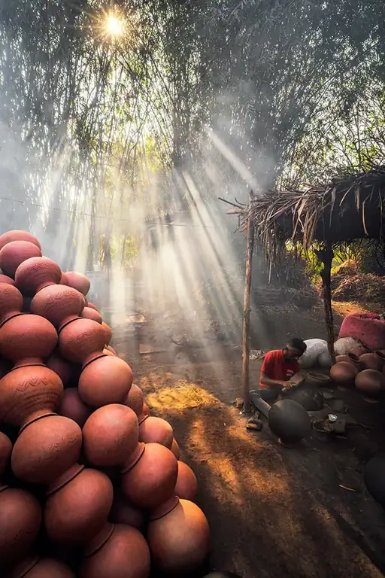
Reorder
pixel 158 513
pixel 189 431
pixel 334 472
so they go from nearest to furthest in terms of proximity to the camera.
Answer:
1. pixel 158 513
2. pixel 334 472
3. pixel 189 431

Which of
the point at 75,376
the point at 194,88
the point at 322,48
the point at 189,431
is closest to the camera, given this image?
the point at 75,376

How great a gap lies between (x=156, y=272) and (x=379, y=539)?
50.6 feet

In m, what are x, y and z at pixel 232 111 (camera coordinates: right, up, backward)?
(1.58, 6.98, -10.45)

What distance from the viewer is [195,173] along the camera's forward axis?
41.2 feet

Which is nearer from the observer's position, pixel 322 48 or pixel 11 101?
pixel 322 48

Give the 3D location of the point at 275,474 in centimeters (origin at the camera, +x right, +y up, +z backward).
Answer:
(104, -232, -334)

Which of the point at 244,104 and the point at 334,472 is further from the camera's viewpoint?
the point at 244,104

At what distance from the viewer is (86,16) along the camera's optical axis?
9570mm

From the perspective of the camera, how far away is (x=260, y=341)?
30.3 ft

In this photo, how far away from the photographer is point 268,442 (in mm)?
3895

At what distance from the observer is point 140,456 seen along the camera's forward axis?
7.41 feet

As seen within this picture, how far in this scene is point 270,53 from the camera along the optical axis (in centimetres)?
883

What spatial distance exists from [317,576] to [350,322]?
5817 mm

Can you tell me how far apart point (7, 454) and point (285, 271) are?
36.4ft

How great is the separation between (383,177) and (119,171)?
14.2m

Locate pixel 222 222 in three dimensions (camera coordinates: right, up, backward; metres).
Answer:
(1.39, 3.11, -12.44)

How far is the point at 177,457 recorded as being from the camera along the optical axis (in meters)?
2.93

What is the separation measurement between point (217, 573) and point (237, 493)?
1.13 metres

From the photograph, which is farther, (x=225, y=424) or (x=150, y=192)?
(x=150, y=192)

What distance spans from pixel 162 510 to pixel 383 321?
664cm

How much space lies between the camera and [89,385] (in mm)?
2330

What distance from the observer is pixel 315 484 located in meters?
3.20
